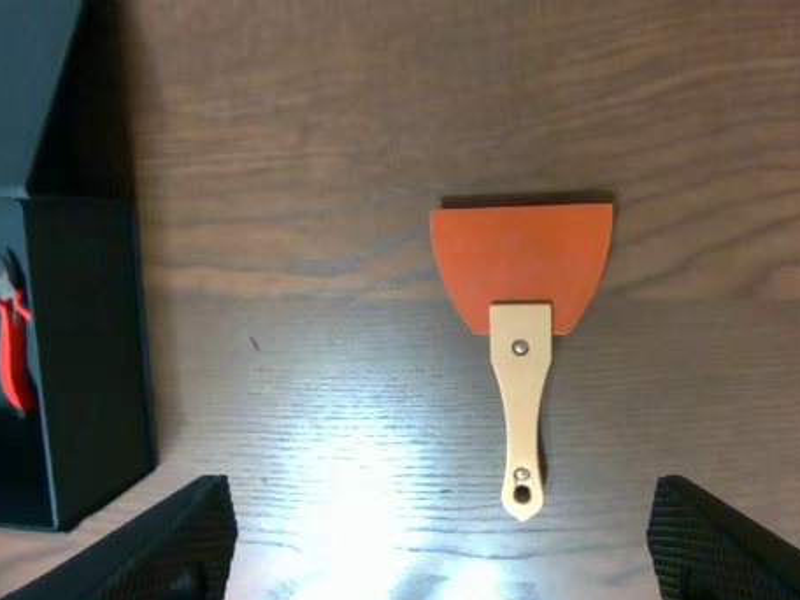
Question: Fingertips to the pliers located at (9, 286): how far? Round it.
Answer: 39 centimeters

